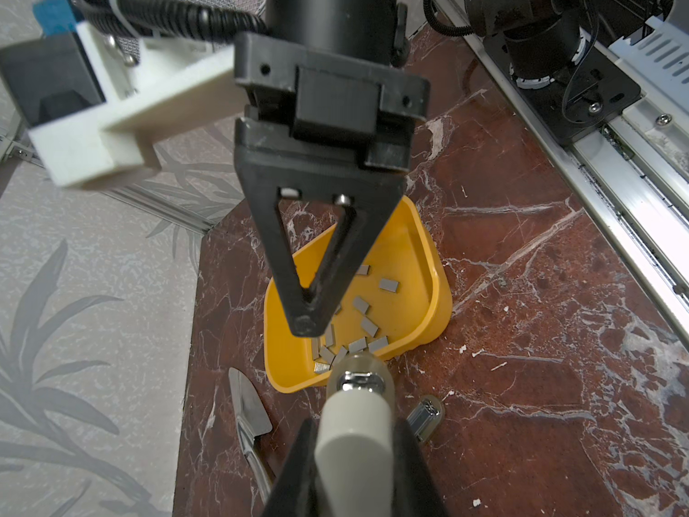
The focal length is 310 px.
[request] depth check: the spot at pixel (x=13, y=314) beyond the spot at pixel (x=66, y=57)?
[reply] yes
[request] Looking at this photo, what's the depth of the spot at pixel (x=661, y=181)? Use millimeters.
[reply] about 237 mm
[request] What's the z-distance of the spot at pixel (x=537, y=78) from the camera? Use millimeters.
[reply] about 315 mm
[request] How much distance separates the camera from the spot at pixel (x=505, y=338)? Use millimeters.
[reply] about 277 mm
